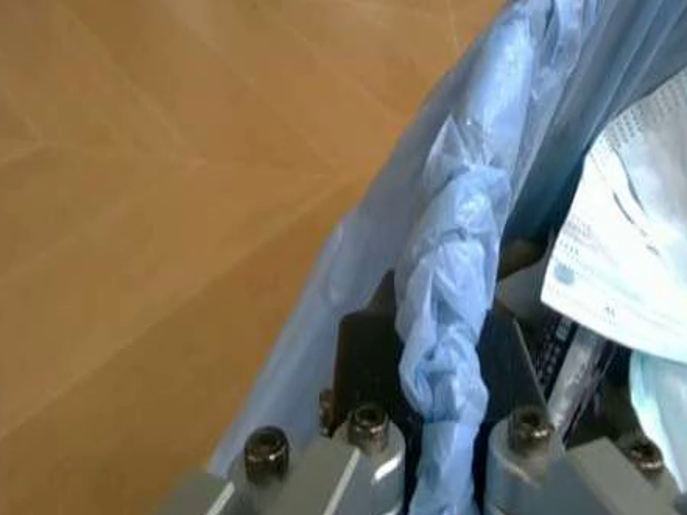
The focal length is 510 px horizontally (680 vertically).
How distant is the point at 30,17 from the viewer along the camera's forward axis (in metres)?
0.831

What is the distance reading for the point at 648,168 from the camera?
0.561ft

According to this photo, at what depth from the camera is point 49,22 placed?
32.63 inches

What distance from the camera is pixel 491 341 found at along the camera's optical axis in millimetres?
108

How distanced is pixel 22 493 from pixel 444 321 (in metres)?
0.486

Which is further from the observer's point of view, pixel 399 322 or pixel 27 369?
pixel 27 369

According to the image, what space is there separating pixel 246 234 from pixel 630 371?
1.687ft

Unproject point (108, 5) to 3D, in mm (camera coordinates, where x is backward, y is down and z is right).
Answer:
(-872, -309, -384)

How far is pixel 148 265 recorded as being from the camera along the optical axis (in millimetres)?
595

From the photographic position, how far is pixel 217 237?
0.628 metres

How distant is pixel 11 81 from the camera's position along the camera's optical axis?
2.450ft

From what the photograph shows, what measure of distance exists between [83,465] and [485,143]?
472 mm

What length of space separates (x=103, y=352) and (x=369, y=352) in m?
0.495

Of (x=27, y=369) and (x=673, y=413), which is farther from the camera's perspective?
(x=27, y=369)

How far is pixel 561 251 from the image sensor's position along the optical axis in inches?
6.54

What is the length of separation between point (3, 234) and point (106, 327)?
0.165 m

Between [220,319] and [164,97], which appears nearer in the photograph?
[220,319]

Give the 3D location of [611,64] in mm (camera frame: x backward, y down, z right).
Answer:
(-165, -48, 89)

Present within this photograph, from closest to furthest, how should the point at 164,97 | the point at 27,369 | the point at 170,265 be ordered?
the point at 27,369
the point at 170,265
the point at 164,97

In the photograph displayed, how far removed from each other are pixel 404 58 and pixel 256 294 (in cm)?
46.3

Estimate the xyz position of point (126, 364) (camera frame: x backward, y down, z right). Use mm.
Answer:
(-526, 83, -221)

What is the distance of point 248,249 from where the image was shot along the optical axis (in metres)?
0.622

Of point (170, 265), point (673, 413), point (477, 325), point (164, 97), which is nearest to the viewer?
point (477, 325)
